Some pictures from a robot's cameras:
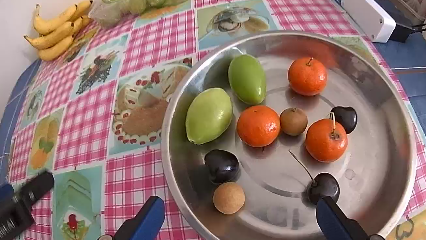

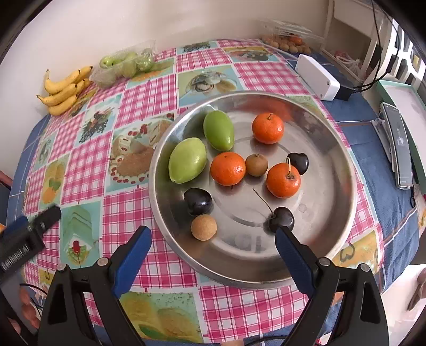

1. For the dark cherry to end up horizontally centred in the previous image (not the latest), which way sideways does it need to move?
Left.
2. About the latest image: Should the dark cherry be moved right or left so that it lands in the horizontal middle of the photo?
Left.
